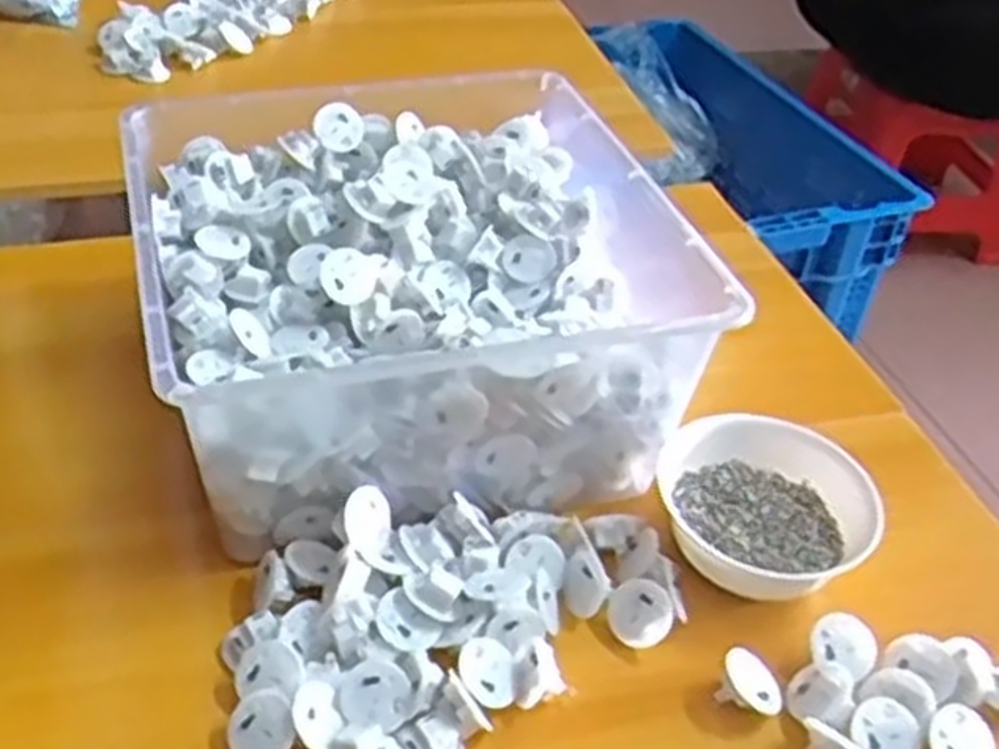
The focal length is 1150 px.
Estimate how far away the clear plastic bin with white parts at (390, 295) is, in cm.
71.6
